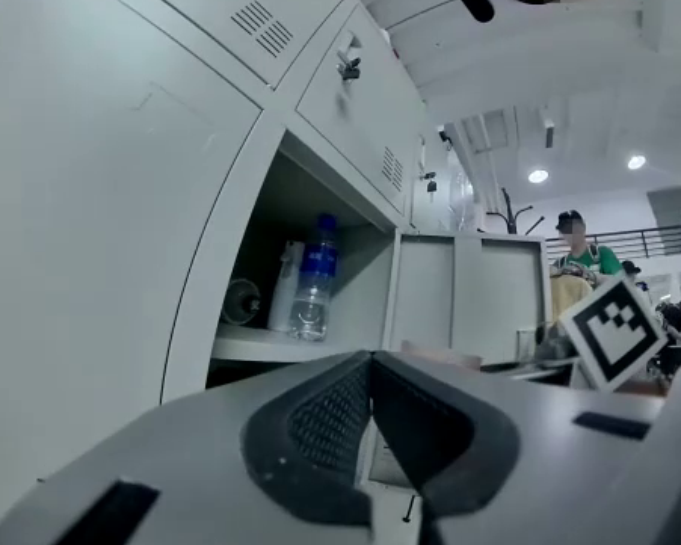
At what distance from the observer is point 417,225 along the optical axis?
0.439 metres

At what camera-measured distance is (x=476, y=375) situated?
0.240 feet

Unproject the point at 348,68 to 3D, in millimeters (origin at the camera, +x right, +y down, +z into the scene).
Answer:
(5, -280, 242)

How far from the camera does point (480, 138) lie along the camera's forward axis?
372.9cm

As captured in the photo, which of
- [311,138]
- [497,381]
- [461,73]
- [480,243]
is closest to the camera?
[497,381]

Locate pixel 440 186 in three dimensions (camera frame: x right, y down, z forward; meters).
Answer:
(0.292, -0.250, 0.598)

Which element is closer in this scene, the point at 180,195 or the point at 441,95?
the point at 180,195

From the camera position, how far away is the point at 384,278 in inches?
15.48

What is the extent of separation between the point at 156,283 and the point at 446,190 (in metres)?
0.736

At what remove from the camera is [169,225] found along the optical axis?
0.131 meters

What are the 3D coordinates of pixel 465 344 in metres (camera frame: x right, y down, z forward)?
(0.179, 0.110, 0.301)

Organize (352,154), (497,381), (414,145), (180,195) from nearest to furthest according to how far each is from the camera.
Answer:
1. (497,381)
2. (180,195)
3. (352,154)
4. (414,145)

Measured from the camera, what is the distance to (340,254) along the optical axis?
1.492ft

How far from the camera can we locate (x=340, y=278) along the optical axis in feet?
1.455

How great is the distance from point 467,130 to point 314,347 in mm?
5169

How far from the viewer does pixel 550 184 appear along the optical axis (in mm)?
4153

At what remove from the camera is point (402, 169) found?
39.7 centimetres

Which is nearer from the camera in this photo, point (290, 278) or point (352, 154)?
point (352, 154)

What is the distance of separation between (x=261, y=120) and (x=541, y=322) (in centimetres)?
45.1

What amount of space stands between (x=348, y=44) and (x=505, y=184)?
6496mm

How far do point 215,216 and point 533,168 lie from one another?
21.258 feet

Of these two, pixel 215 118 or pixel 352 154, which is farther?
pixel 352 154

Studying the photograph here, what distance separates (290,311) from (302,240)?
8.83 inches
